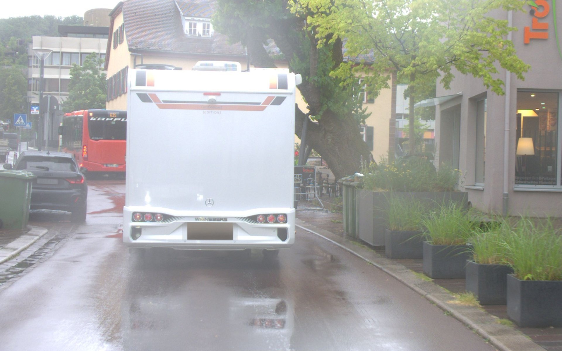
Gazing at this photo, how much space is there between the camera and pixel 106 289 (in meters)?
11.0

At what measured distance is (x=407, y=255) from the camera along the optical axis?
14181 millimetres

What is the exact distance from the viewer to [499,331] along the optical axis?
8.44 m

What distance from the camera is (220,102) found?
12.8 metres

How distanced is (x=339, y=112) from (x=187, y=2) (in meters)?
40.9

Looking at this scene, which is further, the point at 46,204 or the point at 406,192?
the point at 46,204

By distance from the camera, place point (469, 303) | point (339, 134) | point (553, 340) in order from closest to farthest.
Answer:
point (553, 340), point (469, 303), point (339, 134)

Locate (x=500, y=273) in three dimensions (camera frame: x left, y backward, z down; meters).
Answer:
(-2.13, -9.69, 0.98)

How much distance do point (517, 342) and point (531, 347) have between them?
0.11 meters

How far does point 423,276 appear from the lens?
1222 cm

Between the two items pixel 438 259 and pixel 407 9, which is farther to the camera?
pixel 407 9

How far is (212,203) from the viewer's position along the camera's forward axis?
1281 centimetres

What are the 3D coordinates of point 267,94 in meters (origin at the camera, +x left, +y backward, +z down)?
(0.15, -12.84, -0.99)

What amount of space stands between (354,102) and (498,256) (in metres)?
16.2

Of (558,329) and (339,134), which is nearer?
(558,329)

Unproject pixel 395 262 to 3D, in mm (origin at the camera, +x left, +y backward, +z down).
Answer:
(-1606, -13825, 1241)

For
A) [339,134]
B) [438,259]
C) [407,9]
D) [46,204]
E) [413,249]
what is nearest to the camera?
[438,259]

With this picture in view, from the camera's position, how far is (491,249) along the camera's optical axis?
1004 centimetres

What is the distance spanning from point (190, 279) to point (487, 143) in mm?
16053

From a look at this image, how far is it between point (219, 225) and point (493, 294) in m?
4.18

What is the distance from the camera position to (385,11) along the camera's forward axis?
1638 cm

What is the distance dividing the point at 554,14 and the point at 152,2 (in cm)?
4337

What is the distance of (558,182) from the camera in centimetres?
2367
